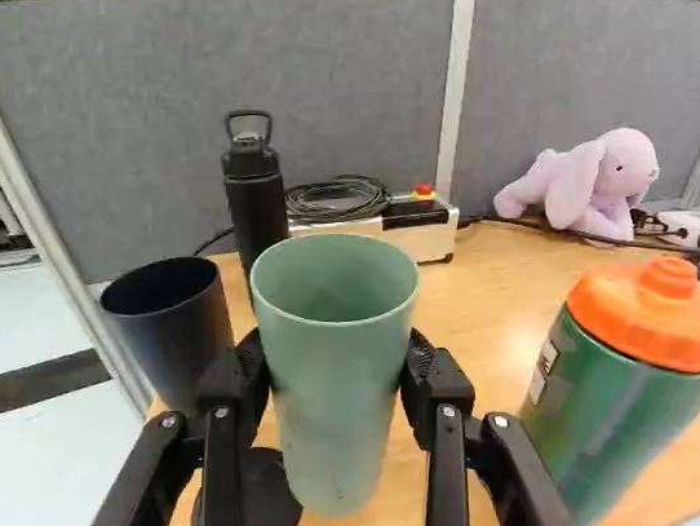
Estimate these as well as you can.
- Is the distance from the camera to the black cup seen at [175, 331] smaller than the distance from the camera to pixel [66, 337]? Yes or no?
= yes
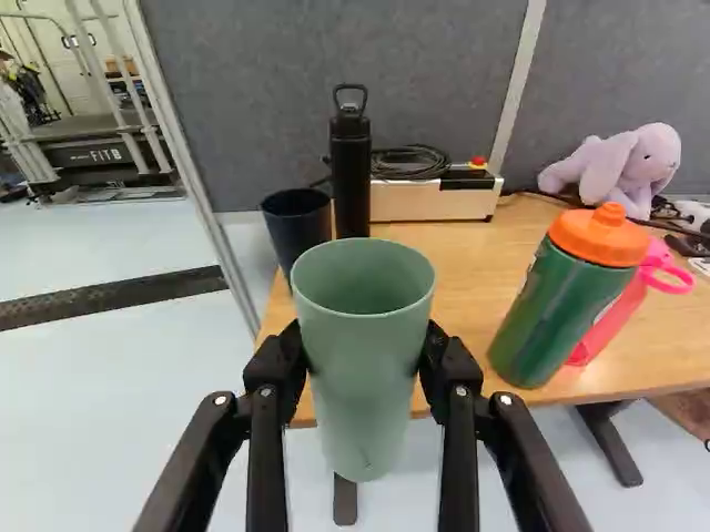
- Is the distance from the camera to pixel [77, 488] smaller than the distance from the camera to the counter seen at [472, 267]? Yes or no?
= no
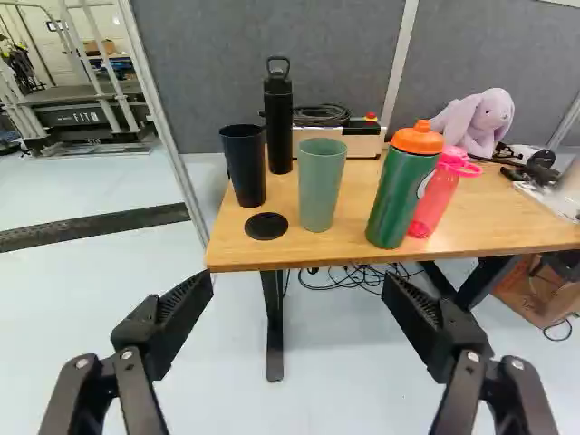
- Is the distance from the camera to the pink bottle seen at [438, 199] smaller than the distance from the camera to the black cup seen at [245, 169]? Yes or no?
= yes
